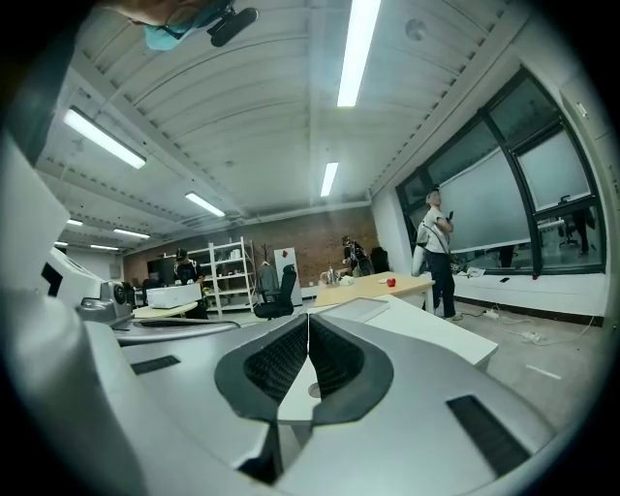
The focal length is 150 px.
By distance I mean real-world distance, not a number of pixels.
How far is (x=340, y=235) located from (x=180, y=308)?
401.8 centimetres

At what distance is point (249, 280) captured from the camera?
400.1 cm

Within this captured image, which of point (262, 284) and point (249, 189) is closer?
point (249, 189)

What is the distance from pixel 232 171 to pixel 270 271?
95.77 inches

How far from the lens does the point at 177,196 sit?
2501 mm

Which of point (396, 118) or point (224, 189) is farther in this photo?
point (224, 189)

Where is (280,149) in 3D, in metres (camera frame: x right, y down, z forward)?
(-0.468, -1.502, 2.070)

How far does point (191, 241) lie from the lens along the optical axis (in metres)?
4.28

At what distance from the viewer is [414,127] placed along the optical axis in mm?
1705

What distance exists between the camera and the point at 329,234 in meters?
4.33

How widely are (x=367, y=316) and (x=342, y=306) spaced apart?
246 millimetres

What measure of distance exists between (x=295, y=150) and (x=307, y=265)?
9.835ft

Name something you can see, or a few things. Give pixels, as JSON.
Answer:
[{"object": "dish", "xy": [317, 389]}]

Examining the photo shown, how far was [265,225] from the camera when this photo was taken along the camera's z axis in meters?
4.35

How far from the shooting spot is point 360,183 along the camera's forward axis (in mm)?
3659

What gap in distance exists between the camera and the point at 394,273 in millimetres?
1688

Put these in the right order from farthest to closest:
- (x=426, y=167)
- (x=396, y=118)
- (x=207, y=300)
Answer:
(x=207, y=300), (x=426, y=167), (x=396, y=118)

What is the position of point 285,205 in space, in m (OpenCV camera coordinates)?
(-0.743, -1.155, 4.300)
